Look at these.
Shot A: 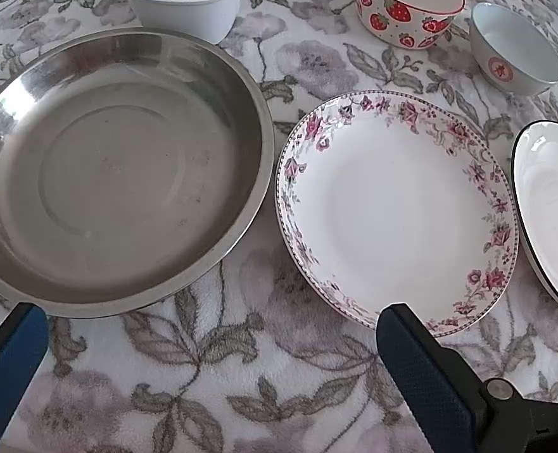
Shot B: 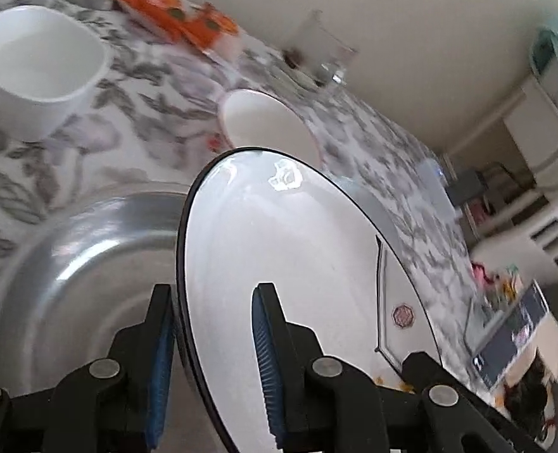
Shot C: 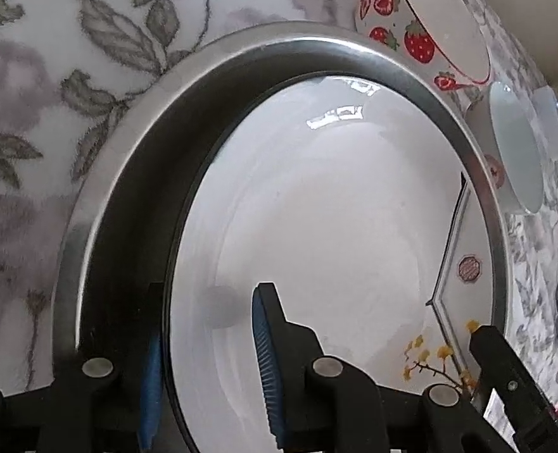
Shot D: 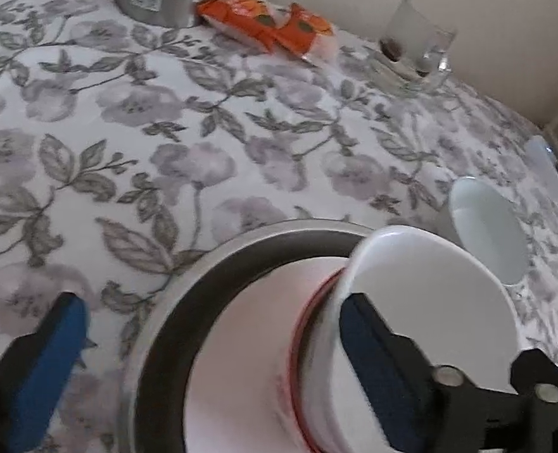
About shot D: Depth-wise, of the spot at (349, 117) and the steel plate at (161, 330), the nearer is the steel plate at (161, 330).
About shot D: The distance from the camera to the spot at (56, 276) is 21.9 cm.
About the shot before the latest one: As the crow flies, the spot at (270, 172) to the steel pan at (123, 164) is 6.2 cm.
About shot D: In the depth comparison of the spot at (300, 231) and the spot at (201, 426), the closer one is the spot at (201, 426).
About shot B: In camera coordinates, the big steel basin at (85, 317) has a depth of 19.8 cm.
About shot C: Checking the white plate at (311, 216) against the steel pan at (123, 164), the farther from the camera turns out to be the white plate.
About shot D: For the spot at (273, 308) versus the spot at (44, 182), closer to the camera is the spot at (273, 308).
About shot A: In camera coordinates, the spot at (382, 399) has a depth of 21.5 cm.
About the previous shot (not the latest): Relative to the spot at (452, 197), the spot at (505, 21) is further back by 32.7 cm.
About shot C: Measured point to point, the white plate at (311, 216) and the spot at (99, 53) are 12.1 cm apart.
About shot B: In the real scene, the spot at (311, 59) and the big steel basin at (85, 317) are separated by 40.4 cm, point to point.
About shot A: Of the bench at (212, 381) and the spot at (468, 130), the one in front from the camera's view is the bench at (212, 381).
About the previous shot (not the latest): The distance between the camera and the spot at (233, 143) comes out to 11.8 cm.
